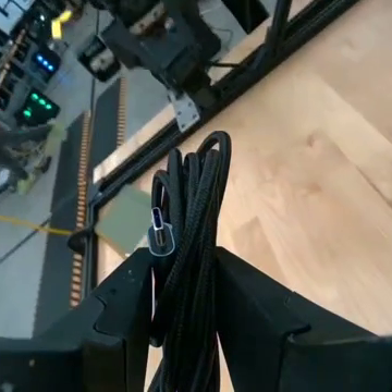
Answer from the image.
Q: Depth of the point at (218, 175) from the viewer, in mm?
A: around 107 mm
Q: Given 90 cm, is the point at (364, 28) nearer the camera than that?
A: yes
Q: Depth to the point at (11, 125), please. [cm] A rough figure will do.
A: around 448 cm
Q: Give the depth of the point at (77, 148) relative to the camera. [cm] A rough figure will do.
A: around 353 cm
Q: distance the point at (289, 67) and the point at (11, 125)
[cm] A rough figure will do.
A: around 469 cm
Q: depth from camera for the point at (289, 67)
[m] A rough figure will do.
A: around 0.66 m
